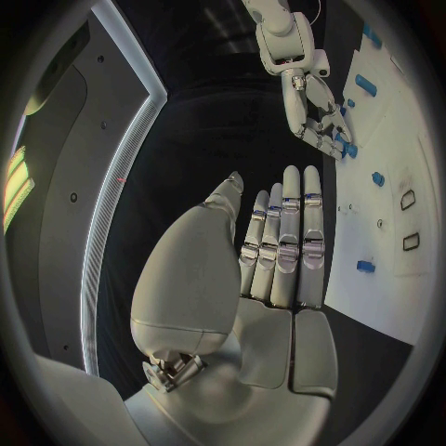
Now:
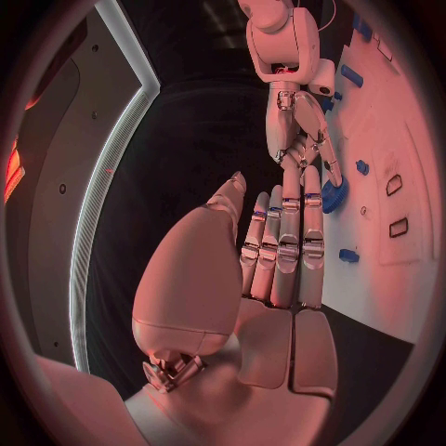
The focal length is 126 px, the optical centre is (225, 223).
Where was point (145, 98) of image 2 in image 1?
[153, 106]
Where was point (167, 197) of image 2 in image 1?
[179, 205]
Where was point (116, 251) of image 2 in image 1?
[128, 259]
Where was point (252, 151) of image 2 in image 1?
[262, 157]
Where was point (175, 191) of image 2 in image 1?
[186, 199]
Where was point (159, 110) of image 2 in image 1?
[167, 118]
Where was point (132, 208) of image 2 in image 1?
[143, 216]
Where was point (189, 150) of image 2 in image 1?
[199, 158]
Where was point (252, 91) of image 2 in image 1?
[259, 95]
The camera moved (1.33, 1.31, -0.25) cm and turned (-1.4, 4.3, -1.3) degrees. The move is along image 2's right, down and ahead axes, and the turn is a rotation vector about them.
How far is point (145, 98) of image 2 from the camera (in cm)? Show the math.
Same point in image 1: (153, 106)
Lens distortion: too large to triangulate
Depth ≈ 91.7 cm
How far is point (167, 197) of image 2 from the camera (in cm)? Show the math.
Same point in image 1: (179, 205)
Lens distortion: small
Corrected for the turn = (179, 205) rotated by (1.4, -4.3, 1.3) degrees = (168, 200)
Shift in y = 200 - 197 = 3 px, too small to triangulate
Depth ≈ 64.9 cm
